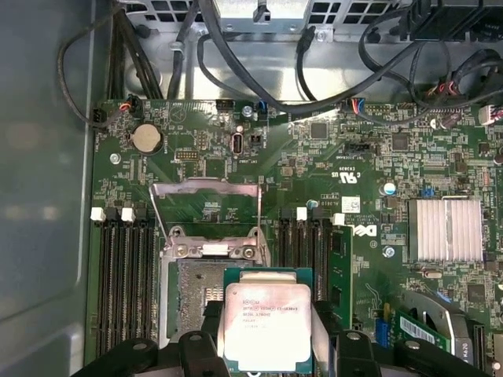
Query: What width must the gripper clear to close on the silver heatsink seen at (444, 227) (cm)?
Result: 5 centimetres or so.
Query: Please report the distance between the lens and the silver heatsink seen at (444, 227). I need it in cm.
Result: I'd estimate 21 centimetres.
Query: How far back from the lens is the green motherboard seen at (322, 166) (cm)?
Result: That's 22 centimetres.
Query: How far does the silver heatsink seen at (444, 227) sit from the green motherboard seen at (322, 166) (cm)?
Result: I get 9 centimetres.
